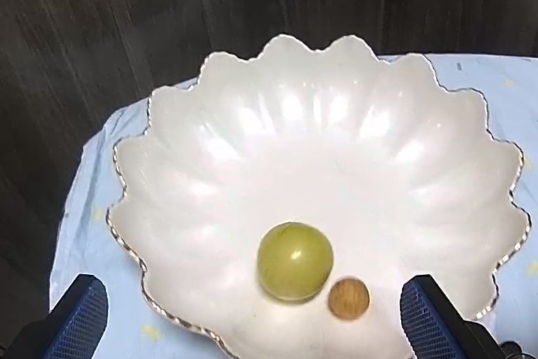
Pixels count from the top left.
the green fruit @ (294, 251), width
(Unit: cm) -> Just about 4.5cm.
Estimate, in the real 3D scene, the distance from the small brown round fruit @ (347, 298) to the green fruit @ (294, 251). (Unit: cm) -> The distance is about 4.5cm.
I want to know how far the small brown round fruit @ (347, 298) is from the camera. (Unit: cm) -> 24.4cm or so.
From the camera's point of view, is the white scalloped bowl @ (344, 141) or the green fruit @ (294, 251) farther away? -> The white scalloped bowl, I'd say.
